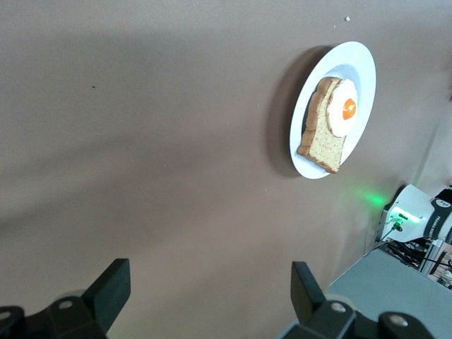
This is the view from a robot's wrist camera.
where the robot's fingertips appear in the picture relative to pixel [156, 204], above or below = below
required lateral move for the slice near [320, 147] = right
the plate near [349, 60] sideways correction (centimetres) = 19.2 to the right
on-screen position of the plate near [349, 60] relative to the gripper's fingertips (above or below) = above
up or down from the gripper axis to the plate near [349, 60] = up
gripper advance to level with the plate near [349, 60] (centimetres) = 26.5
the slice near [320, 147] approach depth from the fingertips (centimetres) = 27.0
